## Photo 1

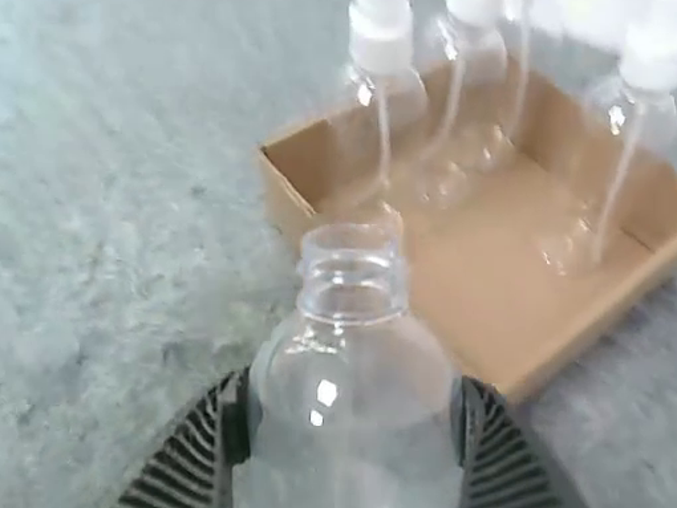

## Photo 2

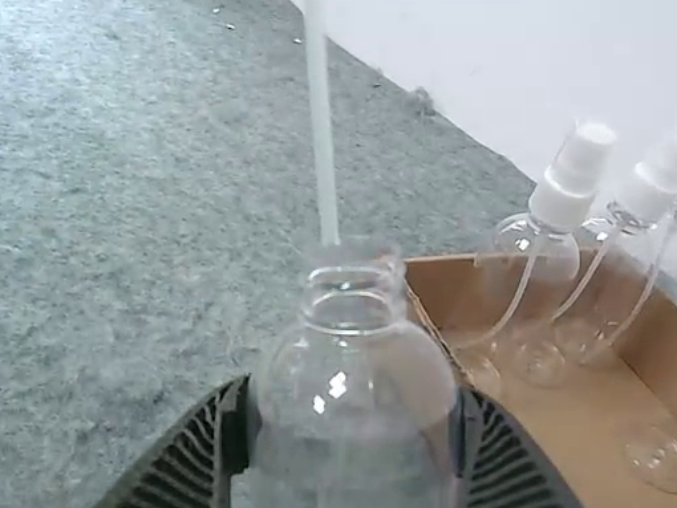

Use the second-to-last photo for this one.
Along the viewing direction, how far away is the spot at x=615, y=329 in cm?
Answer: 29.7 centimeters
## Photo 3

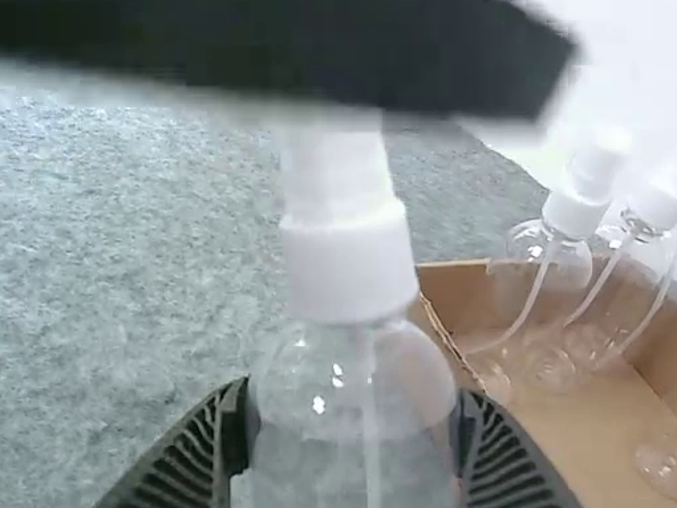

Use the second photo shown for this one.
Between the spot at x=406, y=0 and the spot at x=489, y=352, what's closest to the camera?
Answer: The spot at x=489, y=352
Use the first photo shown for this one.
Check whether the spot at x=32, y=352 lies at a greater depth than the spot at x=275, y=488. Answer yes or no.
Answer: Yes
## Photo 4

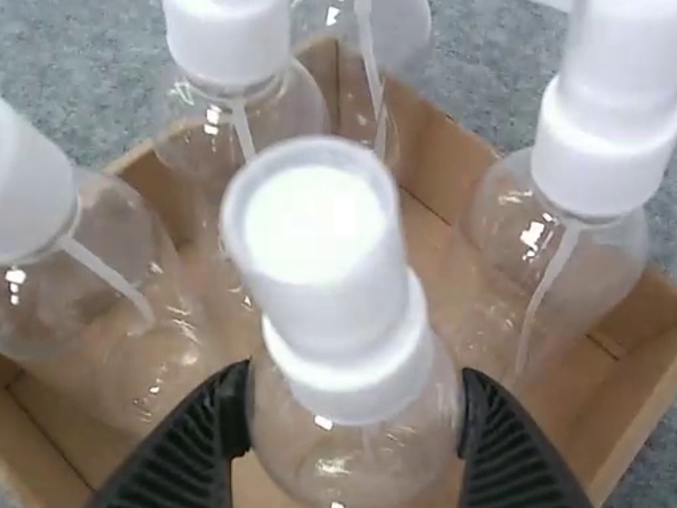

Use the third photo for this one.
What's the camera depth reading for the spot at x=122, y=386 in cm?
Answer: 26.5 centimeters
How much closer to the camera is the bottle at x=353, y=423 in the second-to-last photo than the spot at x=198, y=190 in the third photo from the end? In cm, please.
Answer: 29.2 centimeters
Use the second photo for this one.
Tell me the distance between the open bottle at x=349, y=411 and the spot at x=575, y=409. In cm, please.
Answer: 26.9 centimeters
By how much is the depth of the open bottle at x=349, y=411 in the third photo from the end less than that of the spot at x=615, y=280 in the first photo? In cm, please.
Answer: 20.1 centimeters
